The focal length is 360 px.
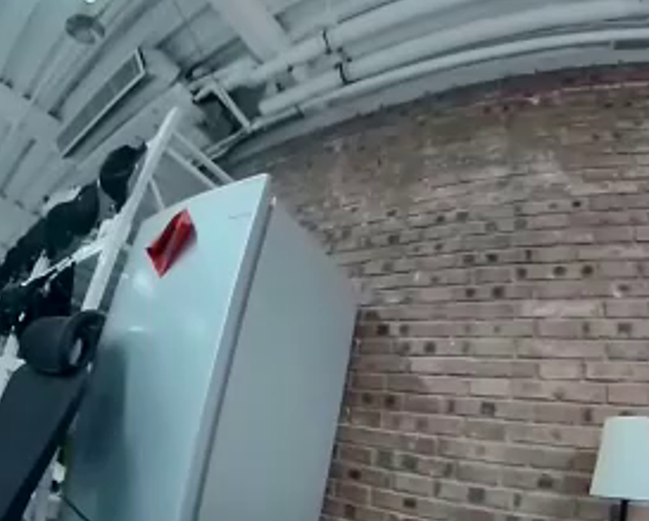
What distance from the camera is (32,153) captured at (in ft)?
9.129

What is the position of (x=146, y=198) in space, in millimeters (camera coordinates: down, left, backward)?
(-225, 583, -1143)

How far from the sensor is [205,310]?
0.685 m

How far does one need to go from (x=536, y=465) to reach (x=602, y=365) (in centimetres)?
31.3

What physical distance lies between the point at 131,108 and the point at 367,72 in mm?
1420

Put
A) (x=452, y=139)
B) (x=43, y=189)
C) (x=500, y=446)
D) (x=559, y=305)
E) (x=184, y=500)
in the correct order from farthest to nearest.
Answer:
1. (x=43, y=189)
2. (x=452, y=139)
3. (x=559, y=305)
4. (x=500, y=446)
5. (x=184, y=500)

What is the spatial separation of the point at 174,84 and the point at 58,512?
6.842 ft

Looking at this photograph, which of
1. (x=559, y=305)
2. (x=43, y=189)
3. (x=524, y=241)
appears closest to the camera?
(x=559, y=305)

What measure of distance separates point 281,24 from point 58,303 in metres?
1.731

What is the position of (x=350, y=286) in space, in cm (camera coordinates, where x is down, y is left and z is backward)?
(8.0, -8.2, -113.1)

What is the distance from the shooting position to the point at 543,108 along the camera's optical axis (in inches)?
51.20

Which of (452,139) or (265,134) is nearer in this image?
(452,139)

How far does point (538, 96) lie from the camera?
1.343 m

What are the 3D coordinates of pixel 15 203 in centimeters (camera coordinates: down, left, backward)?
(-87.9, 356.5, -351.8)

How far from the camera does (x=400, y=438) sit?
927 mm

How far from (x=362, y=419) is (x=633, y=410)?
2.462ft

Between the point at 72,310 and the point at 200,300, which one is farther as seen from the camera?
the point at 72,310

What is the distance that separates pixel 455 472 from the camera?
806 mm

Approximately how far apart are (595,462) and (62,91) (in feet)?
11.367

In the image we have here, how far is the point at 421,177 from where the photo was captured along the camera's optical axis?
4.632ft

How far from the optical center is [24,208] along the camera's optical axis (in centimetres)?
358.2

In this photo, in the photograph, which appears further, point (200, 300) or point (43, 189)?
point (43, 189)

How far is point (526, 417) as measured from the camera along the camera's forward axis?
0.799 m
